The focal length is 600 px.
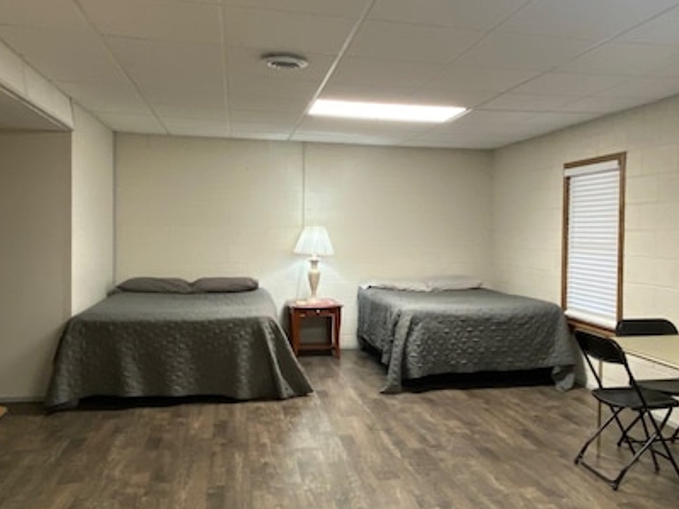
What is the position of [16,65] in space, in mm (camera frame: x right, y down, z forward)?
(-1776, -1047, 3412)

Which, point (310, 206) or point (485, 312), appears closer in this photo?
point (485, 312)

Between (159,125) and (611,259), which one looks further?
(159,125)

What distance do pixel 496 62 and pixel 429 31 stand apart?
2.13ft

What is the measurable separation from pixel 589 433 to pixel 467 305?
5.59ft

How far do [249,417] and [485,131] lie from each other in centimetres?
334

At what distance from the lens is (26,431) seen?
13.2 feet

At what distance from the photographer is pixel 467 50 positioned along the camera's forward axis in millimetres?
3076

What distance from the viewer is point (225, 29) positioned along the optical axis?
285 cm

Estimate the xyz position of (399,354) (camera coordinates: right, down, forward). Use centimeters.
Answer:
(50, 83, 492)

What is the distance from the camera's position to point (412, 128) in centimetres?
547

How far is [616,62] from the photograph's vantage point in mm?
3186

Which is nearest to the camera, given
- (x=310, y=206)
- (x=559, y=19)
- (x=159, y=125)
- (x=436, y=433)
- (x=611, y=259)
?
(x=559, y=19)

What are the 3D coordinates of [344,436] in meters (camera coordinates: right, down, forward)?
(0.04, 1.17, 3.88)

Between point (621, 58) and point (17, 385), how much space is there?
15.5 feet

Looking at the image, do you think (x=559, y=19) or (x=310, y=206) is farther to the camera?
(x=310, y=206)

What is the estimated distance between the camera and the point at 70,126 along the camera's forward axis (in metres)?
4.55

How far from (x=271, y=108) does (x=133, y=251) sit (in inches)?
100

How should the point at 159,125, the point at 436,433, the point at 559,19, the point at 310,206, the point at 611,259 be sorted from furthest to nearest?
the point at 310,206 → the point at 159,125 → the point at 611,259 → the point at 436,433 → the point at 559,19

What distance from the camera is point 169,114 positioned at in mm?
5085

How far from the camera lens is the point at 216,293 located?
6056mm

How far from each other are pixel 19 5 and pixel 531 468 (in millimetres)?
3408

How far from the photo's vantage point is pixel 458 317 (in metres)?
4.97
